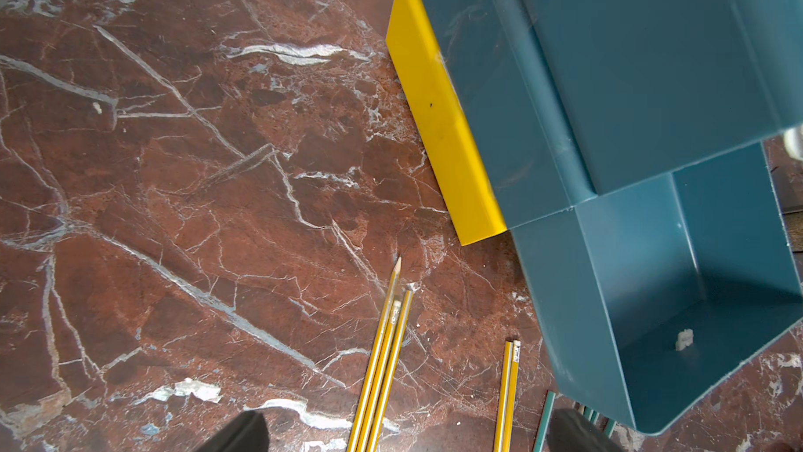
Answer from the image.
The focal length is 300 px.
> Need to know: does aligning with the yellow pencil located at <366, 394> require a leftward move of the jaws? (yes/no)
yes
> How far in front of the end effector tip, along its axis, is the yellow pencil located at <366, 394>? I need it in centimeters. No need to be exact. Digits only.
11
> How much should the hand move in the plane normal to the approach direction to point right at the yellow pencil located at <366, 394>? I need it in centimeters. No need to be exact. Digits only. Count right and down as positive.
-3, 12
